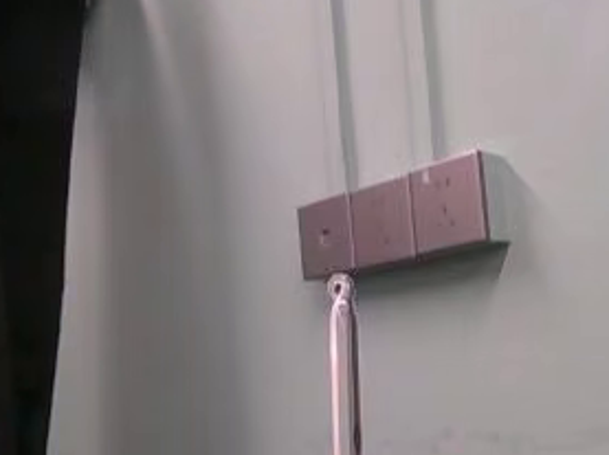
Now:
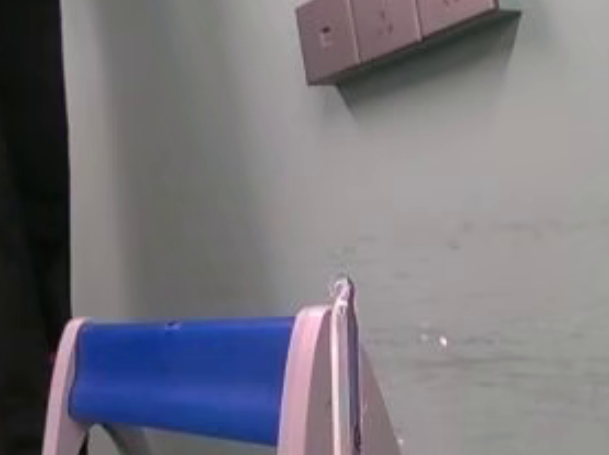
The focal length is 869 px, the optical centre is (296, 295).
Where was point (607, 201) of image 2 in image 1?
[583, 428]
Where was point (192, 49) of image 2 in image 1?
[193, 226]
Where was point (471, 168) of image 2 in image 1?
[454, 378]
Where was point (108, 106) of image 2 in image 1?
[105, 266]
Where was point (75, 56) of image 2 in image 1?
[77, 214]
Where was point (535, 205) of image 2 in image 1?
[514, 423]
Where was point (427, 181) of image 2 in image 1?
[411, 385]
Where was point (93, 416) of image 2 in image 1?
out of view
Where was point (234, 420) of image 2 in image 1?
out of view
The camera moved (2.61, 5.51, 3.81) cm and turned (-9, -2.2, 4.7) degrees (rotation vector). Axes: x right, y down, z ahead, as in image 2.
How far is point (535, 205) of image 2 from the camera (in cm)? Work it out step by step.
Match in image 1: (514, 423)
Lens distortion: small
Corrected for the turn = (514, 423) rotated by (9, 2.2, -4.7) degrees = (552, 267)
Parallax in y = 267 − 205 = 62 px
Pixels from centre = 267 − 295 = -28 px
Depth = (focal length × move down − pixels from centre × move ahead) / parallax = (869 × 5.51 − (-28) × 3.81) / 62 = (4788.19 − (-106.68)) / 62 = 4894.87 / 62 = 78.9 cm
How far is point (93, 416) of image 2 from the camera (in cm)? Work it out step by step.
Match in image 1: out of view, so can't triangulate
Depth ≈ 61.9 cm
